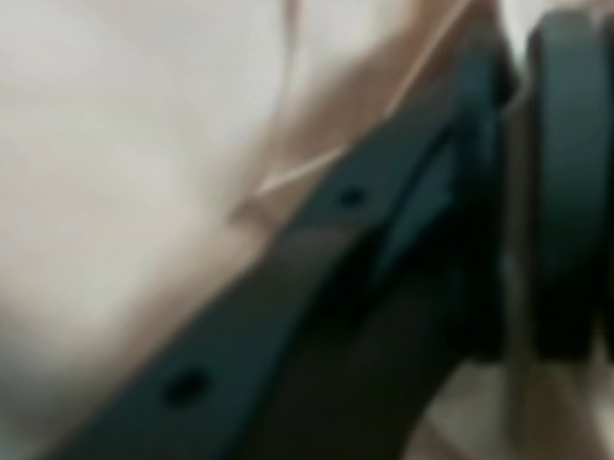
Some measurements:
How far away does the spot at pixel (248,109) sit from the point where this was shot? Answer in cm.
14.0 cm
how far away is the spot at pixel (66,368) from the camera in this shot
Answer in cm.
14.5 cm
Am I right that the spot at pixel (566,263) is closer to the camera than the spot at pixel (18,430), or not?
yes
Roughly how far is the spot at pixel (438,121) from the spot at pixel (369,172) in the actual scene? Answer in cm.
1.1 cm
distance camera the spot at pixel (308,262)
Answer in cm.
7.8 cm
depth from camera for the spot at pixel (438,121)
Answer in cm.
9.3 cm
